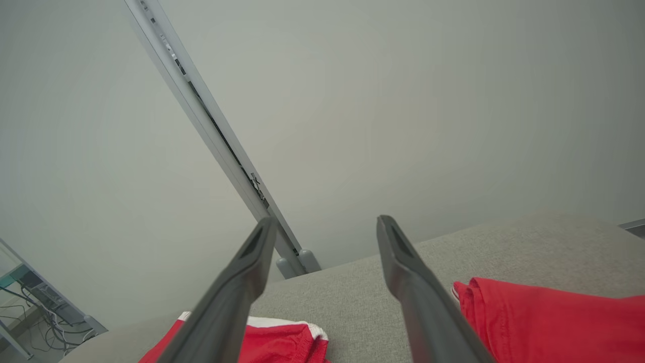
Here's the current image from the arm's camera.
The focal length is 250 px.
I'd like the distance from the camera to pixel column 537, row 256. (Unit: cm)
About 25.8 centimetres
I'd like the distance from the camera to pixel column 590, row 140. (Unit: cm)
About 46.1 centimetres
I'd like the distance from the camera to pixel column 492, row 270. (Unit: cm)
About 26.7 centimetres
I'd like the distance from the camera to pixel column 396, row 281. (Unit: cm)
About 8.4 centimetres
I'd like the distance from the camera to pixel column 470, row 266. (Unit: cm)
About 28.4 centimetres
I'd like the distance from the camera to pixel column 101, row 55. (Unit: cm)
About 51.1 centimetres
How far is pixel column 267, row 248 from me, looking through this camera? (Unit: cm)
About 9.3 centimetres
